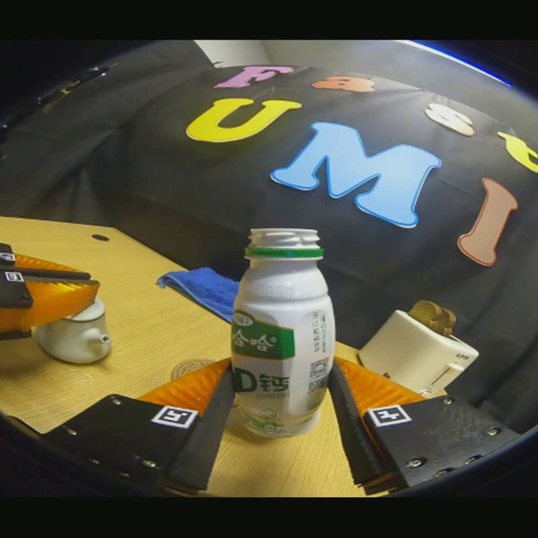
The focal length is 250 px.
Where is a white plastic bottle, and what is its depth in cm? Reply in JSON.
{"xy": [284, 323], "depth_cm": 11.1}
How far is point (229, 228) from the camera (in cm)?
65.5
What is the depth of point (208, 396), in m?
0.100
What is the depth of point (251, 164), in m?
0.614
